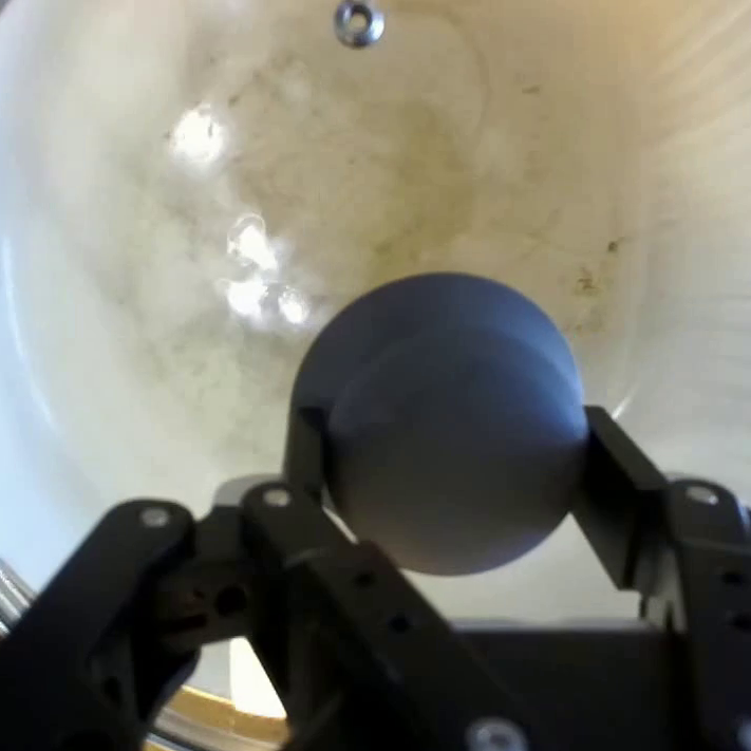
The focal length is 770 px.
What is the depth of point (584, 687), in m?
0.087
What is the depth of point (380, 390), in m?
0.149
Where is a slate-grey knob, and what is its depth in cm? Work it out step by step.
Location: (456, 450)
Edges: (319, 335), (573, 507)
Apparent span = sqrt((573 - 319)**2 + (507 - 335)**2) = 307 px
True span ~ 6.2 cm
Depth = focal length * true span / apparent span = 770 * 6.2 / 307 = 15.6 cm
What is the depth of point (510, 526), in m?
0.150
